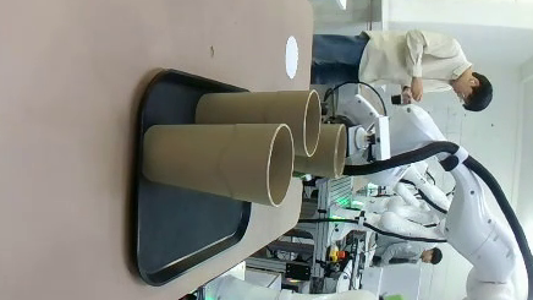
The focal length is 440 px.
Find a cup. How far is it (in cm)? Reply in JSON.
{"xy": [243, 162], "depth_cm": 42.7}
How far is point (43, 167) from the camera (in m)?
0.354
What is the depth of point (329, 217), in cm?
252.9
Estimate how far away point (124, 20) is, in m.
0.436
